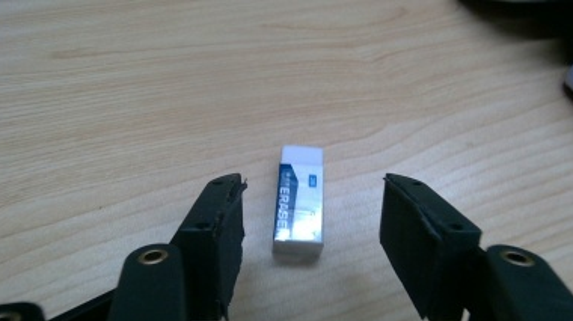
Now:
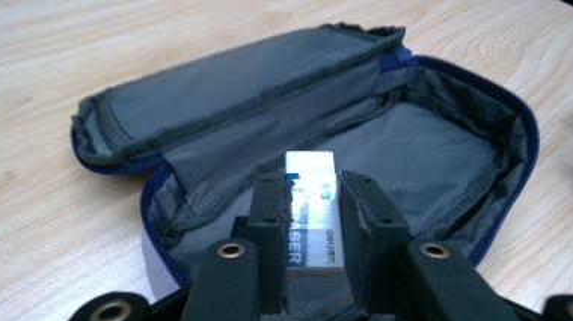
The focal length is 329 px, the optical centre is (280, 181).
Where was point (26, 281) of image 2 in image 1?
[452, 80]
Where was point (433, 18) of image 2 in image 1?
out of view
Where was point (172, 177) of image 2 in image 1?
out of view
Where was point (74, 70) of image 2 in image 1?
out of view
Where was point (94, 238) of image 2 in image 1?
[496, 66]
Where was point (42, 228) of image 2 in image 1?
[448, 49]
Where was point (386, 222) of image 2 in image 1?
on the gripper
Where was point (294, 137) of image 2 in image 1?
out of view
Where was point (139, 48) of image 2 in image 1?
out of view
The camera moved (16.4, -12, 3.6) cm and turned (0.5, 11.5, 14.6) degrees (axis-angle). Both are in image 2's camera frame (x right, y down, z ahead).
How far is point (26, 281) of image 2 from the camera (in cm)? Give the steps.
Match in image 1: (452, 80)
Lens distortion: small
Corrected for the turn = (452, 80) rotated by (-0.5, -11.5, -14.6) degrees = (348, 61)
Parallax in x = 348 - 26 = 322 px
Pixels from centre = 348 - 280 = 68 px
Depth = (focal length * move right - pixels from centre * move ahead) / parallax = (329 * 16.4 - 68 * 3.6) / 322 = (5395.6 - 244.8) / 322 = 5150.8 / 322 = 16.0 cm
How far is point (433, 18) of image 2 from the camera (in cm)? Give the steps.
Match in image 1: out of view, so can't triangulate
Depth: about 33.2 cm
